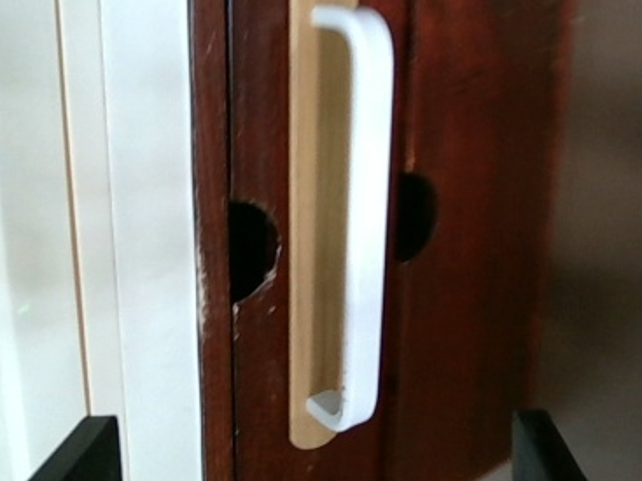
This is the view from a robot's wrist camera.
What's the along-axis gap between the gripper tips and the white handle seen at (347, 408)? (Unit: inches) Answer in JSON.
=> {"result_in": 4.0}
